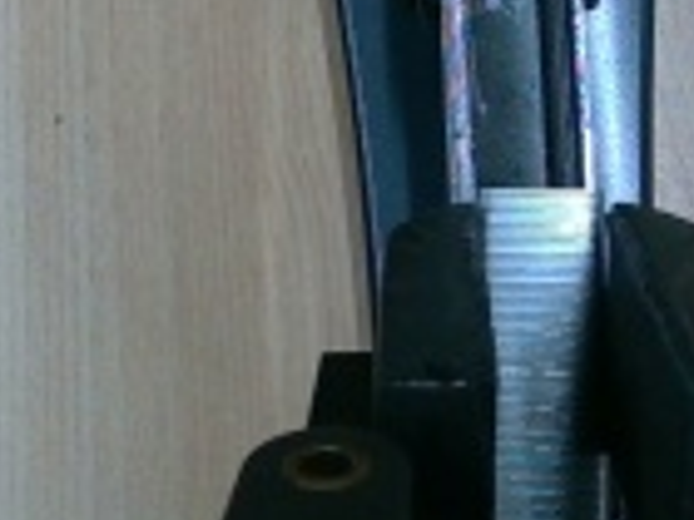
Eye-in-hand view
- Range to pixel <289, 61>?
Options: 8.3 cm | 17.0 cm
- 17.0 cm
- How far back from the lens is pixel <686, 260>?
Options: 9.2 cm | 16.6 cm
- 9.2 cm
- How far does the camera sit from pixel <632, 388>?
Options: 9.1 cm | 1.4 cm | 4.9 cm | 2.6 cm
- 9.1 cm
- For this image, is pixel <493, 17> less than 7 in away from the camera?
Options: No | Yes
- Yes
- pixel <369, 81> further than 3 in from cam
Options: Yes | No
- Yes
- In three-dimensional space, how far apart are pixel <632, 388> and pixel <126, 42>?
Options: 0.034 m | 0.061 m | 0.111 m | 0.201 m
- 0.111 m
